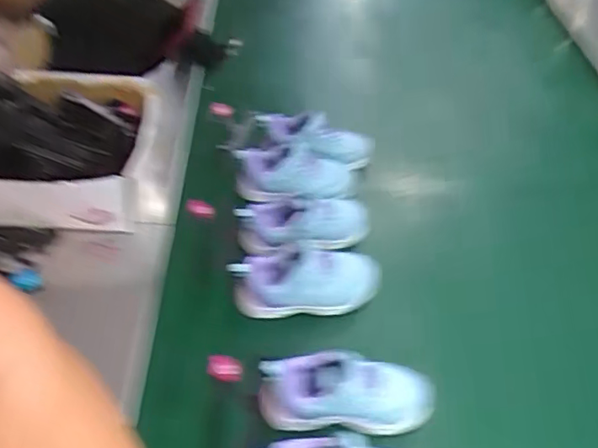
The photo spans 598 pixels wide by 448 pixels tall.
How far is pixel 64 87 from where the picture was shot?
0.71m

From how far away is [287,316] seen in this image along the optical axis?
0.63 m

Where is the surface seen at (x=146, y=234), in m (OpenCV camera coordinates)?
(-0.190, 0.013, 0.690)

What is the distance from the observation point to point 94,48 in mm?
1147

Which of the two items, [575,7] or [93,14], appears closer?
[93,14]

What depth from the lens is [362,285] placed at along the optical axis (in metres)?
0.62

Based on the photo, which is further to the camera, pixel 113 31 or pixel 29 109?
pixel 113 31

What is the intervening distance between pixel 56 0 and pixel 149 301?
2.640 feet

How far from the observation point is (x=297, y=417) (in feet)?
1.73

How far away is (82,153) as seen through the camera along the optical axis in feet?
2.08

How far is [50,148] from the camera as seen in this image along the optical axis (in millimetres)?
628

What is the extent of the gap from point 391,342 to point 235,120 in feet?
1.22

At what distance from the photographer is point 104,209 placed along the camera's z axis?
0.63m

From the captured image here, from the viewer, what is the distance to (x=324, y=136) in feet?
2.52

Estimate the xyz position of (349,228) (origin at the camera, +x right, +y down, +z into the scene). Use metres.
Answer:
(0.064, 0.006, 0.693)

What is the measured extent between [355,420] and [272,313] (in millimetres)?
150

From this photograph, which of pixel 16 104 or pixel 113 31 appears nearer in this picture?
pixel 16 104

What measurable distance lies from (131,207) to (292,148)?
0.23 metres

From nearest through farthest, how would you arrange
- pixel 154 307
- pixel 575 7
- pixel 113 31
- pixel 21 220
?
1. pixel 21 220
2. pixel 154 307
3. pixel 113 31
4. pixel 575 7

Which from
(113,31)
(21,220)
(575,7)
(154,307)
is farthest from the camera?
(575,7)

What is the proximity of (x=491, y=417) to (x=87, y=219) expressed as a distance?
584 mm

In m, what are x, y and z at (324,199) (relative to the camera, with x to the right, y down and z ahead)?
(0.033, -0.032, 0.711)

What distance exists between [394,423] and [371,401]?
4.0cm
